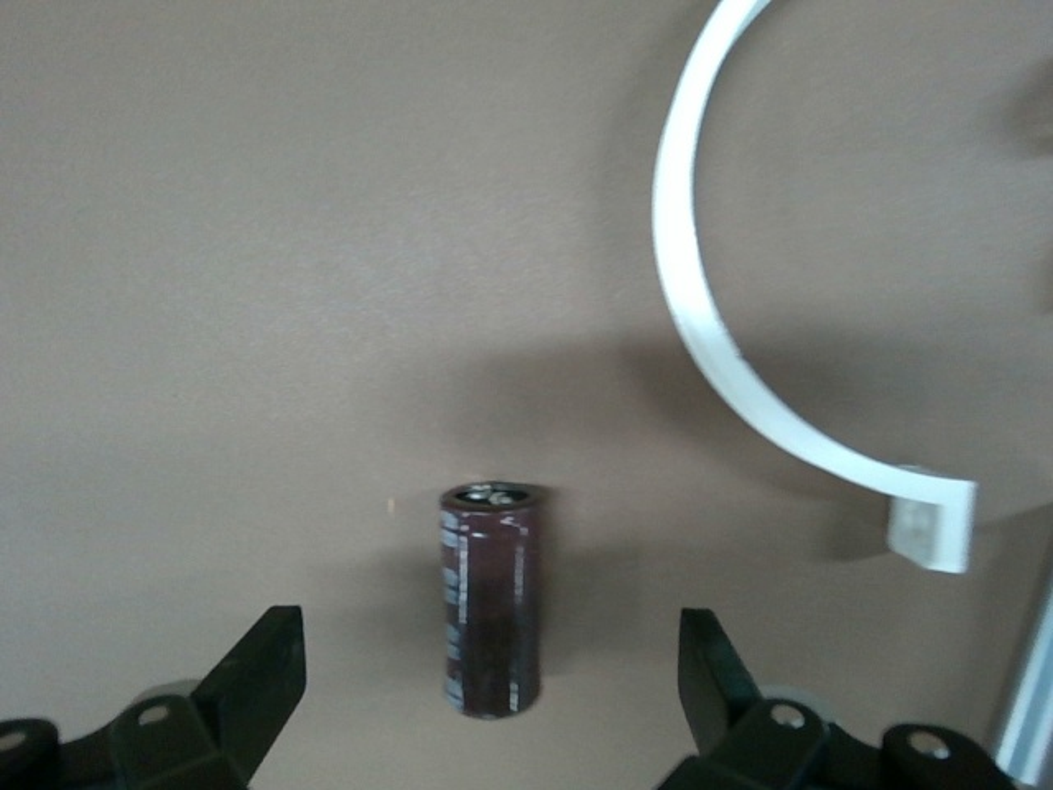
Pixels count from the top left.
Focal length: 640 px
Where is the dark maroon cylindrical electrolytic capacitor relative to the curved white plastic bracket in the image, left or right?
left
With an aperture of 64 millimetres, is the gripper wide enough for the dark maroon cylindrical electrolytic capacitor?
yes
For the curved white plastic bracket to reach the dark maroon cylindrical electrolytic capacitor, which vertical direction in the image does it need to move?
down
